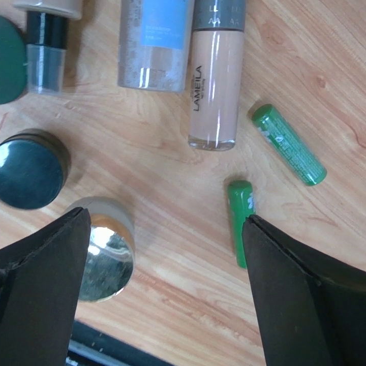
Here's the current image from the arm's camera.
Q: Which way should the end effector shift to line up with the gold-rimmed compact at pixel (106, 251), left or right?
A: Should be left.
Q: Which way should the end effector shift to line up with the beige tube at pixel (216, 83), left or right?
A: Should be right.
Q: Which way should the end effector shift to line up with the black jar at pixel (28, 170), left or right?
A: Should be left.
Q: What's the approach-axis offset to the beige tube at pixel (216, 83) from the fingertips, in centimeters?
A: I'd say 8.6 cm.
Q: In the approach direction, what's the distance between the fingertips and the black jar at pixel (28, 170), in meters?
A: The black jar at pixel (28, 170) is 0.046 m ahead.
